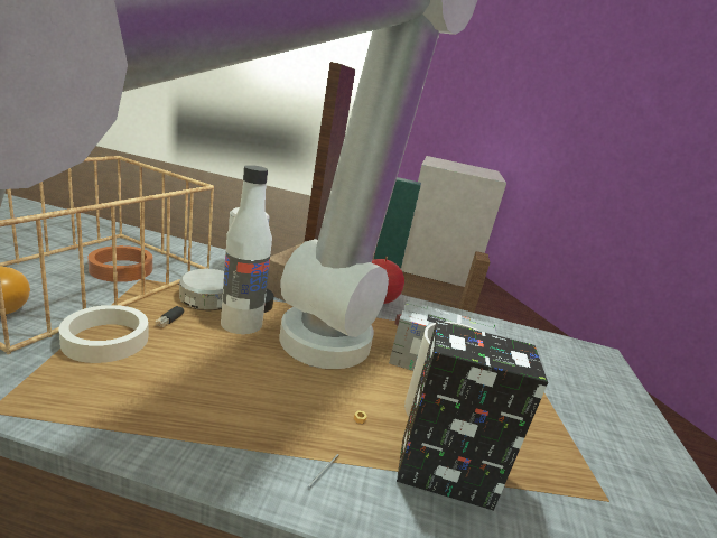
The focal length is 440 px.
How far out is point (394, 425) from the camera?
0.506 metres

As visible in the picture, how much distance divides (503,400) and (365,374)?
0.240m

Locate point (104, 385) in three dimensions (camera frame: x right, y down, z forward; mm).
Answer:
(-280, 128, 481)

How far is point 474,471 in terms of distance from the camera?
409 millimetres

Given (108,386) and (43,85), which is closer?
(43,85)

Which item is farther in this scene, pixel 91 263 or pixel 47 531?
pixel 47 531

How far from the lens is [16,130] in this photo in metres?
0.158

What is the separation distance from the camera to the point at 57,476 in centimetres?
137.6

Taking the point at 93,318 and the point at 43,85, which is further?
the point at 93,318

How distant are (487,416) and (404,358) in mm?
229

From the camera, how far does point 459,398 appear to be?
0.385 meters

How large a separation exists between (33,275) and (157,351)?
284 millimetres

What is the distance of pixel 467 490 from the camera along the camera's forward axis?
1.373 ft

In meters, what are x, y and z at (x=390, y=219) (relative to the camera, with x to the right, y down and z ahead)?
(0.181, -0.283, 2.472)

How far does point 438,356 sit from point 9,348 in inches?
18.97

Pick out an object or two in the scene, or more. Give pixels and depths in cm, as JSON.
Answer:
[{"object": "bottle", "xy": [247, 258], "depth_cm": 57.5}, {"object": "can", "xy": [202, 289], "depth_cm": 64.5}]

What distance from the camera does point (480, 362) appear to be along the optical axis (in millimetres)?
371

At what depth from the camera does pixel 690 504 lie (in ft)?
1.565
